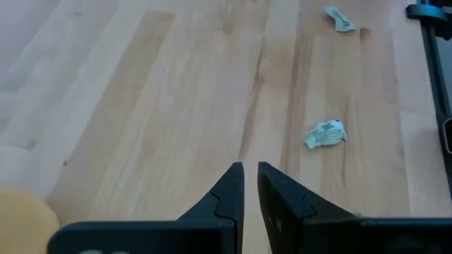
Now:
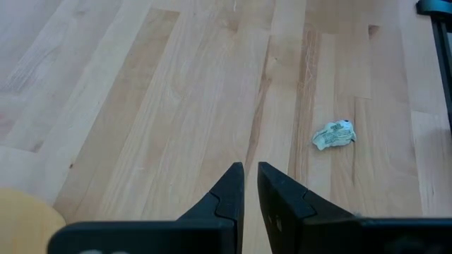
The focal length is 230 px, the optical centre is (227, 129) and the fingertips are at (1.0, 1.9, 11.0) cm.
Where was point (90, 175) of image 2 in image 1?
[84, 172]
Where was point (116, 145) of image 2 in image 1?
[110, 143]
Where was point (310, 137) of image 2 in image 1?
[301, 136]
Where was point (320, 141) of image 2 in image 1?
[311, 140]
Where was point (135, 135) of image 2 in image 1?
[129, 133]
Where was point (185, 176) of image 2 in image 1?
[178, 174]
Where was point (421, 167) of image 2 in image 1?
[410, 166]
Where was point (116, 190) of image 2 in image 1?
[110, 187]
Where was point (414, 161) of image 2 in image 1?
[402, 160]
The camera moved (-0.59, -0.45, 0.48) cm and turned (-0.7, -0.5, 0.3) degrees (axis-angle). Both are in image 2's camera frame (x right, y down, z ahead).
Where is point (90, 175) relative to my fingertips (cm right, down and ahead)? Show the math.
Match in image 1: (84, 172)
Lens distortion: small
Corrected for the turn = (84, 172) rotated by (0.7, 0.5, -0.3) degrees = (87, 170)
Shift in y = 170 - 175 = -5 px, too small to triangulate
Estimated depth ≈ 24.8 cm
Right of the camera ≈ -15.1 cm
Down from the camera ≈ 5.0 cm
From the fingertips = (right, down, depth) - fingertips = (-15.1, 5.0, 24.8) - (1.0, 1.9, 11.0) = (-16.1, 3.1, 13.8) cm
Would closing now pinch that exact spot? no
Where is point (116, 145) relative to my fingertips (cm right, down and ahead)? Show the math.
Match in image 1: (110, 143)
Lens distortion: small
Corrected for the turn = (110, 143) rotated by (0.7, 0.5, -0.3) degrees = (113, 141)
Shift in y = 141 - 145 = -4 px, too small to triangulate
Estimated depth ≈ 26.2 cm
Right of the camera ≈ -12.8 cm
Down from the camera ≈ 1.9 cm
From the fingertips = (right, down, depth) - fingertips = (-12.8, 1.9, 26.2) - (1.0, 1.9, 11.0) = (-13.8, 0.0, 15.2) cm
Would closing now pinch that exact spot? no
